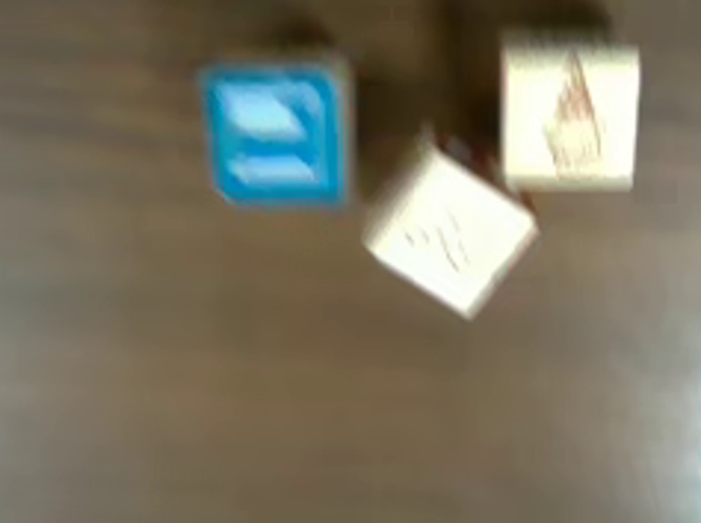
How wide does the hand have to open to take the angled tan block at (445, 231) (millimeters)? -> 35 millimeters
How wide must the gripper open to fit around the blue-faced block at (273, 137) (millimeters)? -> 33 millimeters
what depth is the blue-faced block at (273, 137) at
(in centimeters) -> 22.8 centimeters
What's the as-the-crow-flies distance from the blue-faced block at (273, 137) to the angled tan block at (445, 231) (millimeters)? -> 48 millimeters
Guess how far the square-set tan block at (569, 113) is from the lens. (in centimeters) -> 22.5 centimeters
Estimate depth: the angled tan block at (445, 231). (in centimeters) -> 23.7 centimeters
